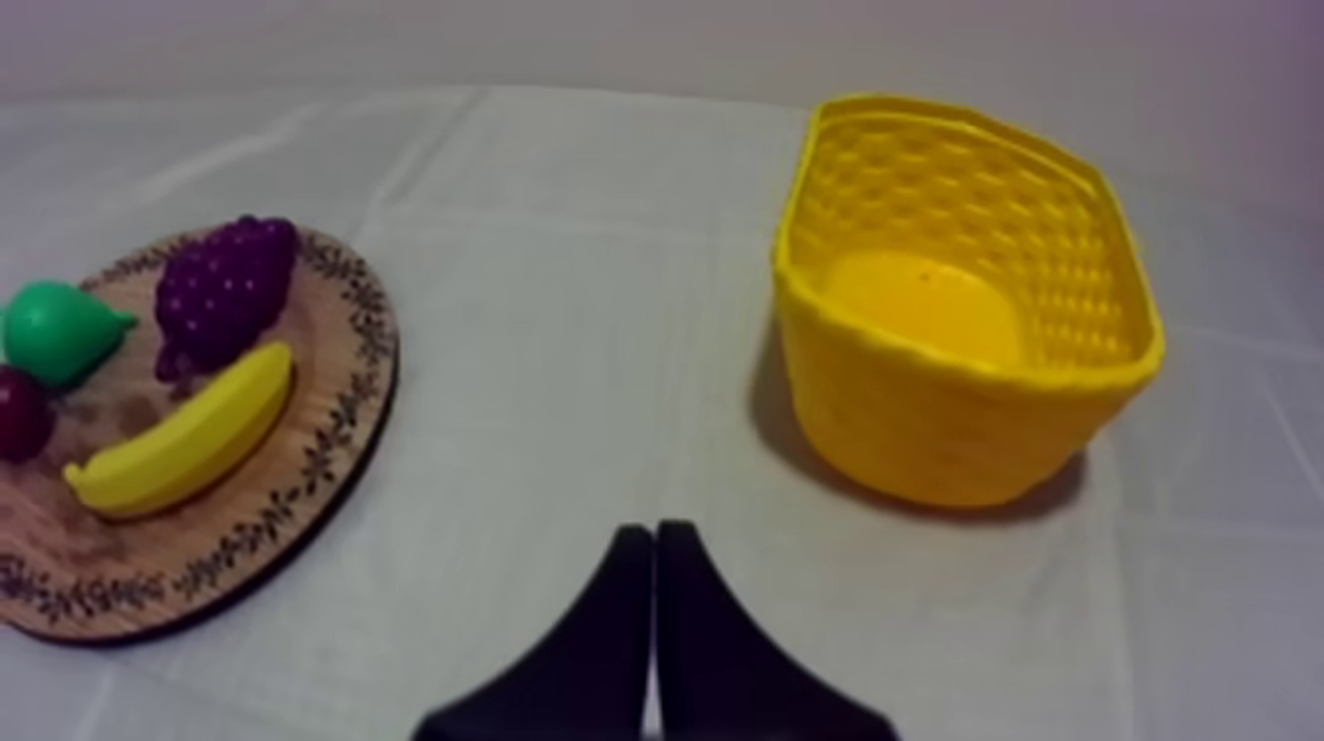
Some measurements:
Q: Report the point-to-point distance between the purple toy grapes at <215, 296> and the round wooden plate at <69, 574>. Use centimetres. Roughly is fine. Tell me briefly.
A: Close to 17 centimetres.
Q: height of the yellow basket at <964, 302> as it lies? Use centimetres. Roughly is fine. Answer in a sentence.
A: It's 10 centimetres tall.
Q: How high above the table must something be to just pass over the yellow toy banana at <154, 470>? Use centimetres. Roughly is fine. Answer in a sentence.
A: Its top is 3 centimetres up.
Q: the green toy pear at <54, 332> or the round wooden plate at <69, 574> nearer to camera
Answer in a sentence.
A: The closer one is the round wooden plate.
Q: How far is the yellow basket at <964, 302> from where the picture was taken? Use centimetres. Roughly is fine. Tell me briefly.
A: Around 45 centimetres.
